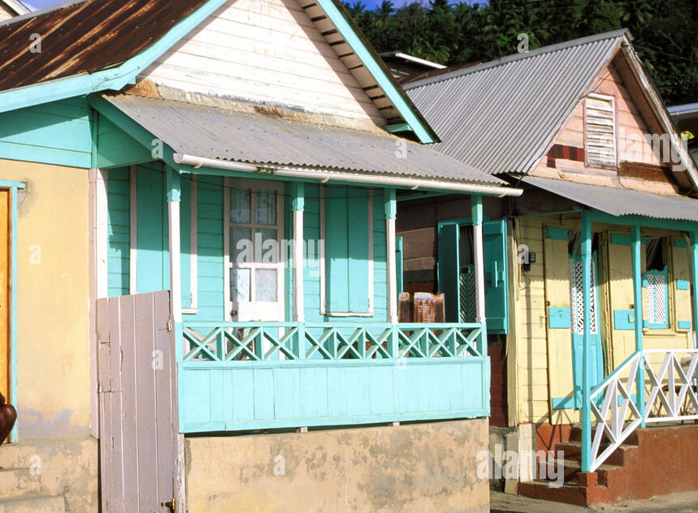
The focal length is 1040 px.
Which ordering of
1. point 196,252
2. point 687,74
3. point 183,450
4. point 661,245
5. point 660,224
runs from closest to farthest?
1. point 183,450
2. point 196,252
3. point 660,224
4. point 661,245
5. point 687,74

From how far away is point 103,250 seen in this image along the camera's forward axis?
372 inches

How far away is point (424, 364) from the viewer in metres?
10.8

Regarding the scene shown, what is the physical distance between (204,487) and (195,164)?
2.72 metres

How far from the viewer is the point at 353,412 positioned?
10.1 metres

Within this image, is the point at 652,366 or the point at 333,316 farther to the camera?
the point at 652,366

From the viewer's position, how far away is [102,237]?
9438 millimetres

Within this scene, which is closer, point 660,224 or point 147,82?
point 147,82

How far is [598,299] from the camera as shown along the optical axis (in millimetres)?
14464

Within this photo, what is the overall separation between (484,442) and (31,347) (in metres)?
5.04

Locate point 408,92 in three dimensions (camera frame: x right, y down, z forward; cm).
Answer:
(100, -277, 1776)

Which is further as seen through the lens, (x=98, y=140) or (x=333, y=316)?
(x=333, y=316)

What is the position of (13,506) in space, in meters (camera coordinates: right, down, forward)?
(-2.55, 1.91, 7.70)

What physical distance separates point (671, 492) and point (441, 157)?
5.10 m

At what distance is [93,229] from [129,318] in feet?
3.25

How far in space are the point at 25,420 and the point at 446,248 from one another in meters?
6.34

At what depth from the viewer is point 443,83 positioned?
1695 centimetres

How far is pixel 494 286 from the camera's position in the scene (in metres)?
13.1

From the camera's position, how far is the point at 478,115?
15047mm

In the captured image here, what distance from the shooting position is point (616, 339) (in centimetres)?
1437

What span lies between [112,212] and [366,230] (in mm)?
3271

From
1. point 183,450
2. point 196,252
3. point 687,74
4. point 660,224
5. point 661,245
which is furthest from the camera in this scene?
point 687,74

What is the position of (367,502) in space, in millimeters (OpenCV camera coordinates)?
(183, 2407, 10081)
